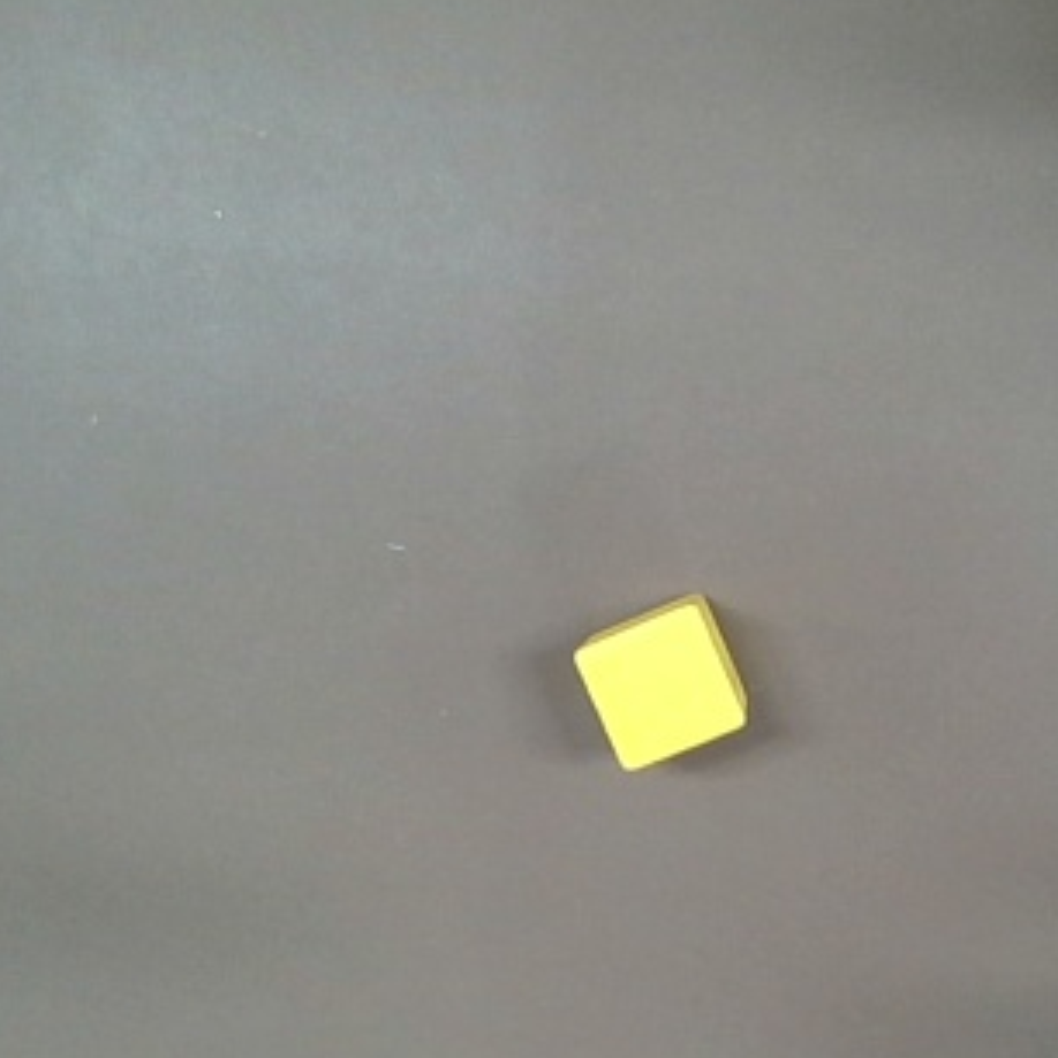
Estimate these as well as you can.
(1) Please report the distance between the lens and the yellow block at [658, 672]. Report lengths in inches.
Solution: 19.3in, roughly.
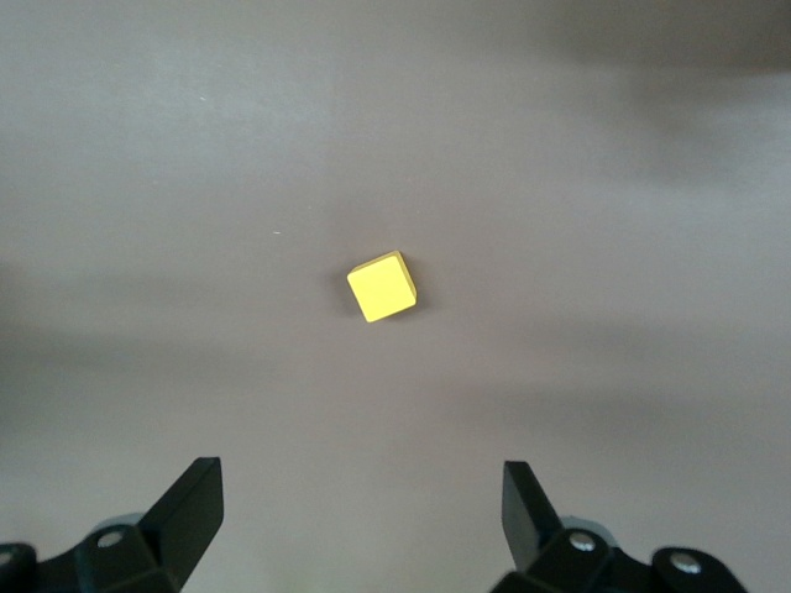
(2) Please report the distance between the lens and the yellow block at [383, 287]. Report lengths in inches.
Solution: 17.2in, roughly.
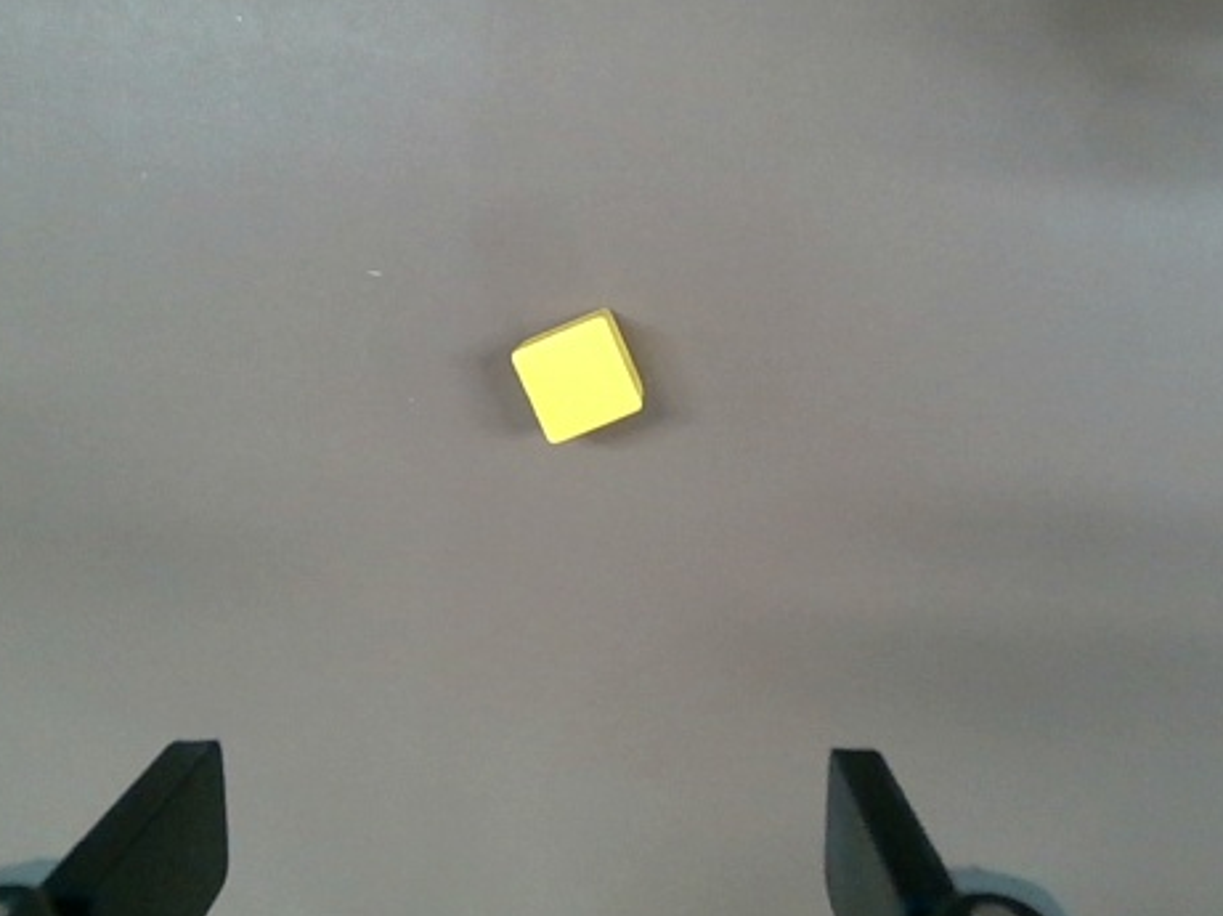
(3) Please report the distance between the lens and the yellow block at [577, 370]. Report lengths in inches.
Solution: 19.4in, roughly.
